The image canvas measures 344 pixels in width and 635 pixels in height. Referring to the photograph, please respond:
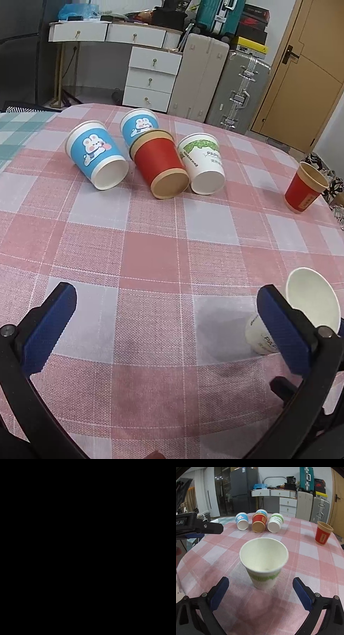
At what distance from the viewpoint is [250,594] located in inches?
5.68

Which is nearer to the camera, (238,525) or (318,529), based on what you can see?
(318,529)

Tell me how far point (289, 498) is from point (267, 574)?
186.4 centimetres

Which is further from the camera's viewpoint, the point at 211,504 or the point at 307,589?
the point at 211,504

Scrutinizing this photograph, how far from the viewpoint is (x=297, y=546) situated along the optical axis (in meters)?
0.250

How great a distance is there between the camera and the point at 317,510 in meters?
1.217

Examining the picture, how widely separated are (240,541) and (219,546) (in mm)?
79

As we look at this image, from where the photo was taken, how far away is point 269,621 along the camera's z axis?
103 mm

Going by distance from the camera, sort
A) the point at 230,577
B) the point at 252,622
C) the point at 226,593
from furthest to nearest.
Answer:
the point at 230,577, the point at 226,593, the point at 252,622

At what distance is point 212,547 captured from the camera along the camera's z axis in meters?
0.249

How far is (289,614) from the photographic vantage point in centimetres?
11.1

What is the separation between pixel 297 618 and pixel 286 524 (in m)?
0.373

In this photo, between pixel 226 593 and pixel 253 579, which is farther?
pixel 226 593

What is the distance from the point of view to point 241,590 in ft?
0.490

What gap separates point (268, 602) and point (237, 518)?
1.233 ft

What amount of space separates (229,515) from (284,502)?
2147mm

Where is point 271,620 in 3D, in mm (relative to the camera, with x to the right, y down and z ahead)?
(22, 128, 104)

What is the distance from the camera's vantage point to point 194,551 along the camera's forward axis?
0.242m

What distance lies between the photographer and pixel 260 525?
0.317 metres

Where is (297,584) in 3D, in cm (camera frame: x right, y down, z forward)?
(5.0, 4.4, 9.0)

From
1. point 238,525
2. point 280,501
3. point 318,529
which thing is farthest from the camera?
point 280,501

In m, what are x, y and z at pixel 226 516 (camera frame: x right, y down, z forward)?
(-1.364, -1.434, 2.808)

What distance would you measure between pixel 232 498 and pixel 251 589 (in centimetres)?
262.9
